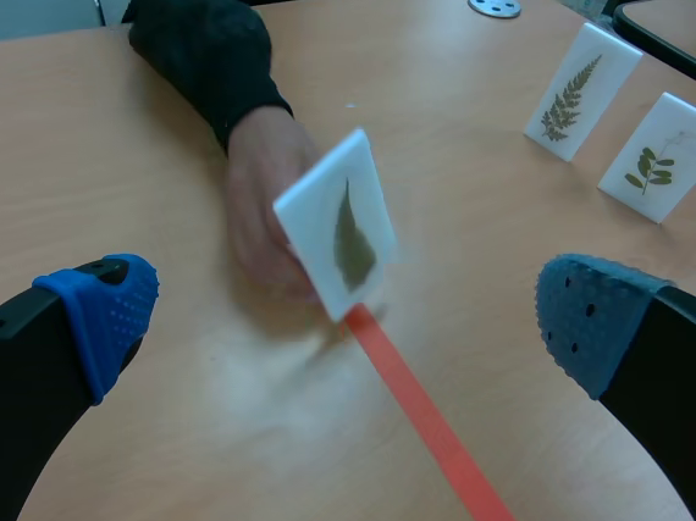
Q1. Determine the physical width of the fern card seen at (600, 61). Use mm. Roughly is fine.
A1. 53

